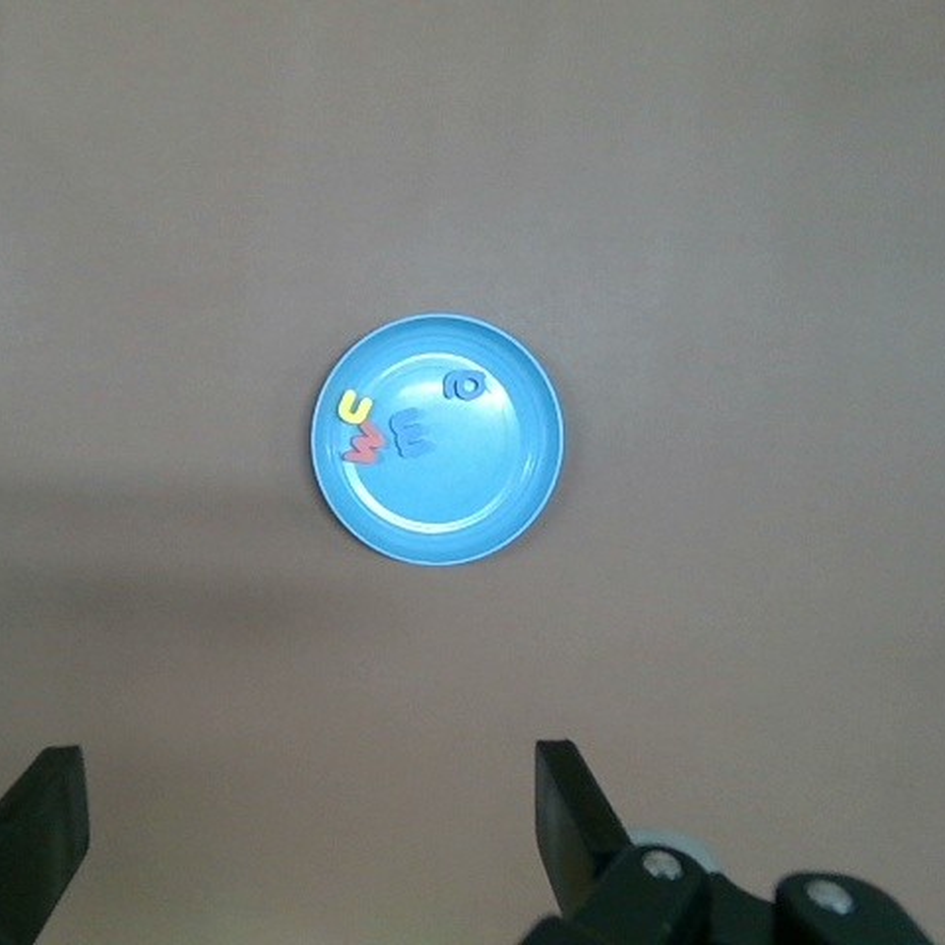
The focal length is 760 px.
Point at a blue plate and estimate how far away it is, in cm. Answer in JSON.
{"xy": [440, 422], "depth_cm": 61.4}
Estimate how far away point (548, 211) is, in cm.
60.1
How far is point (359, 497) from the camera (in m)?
0.617
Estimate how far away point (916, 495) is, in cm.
62.1
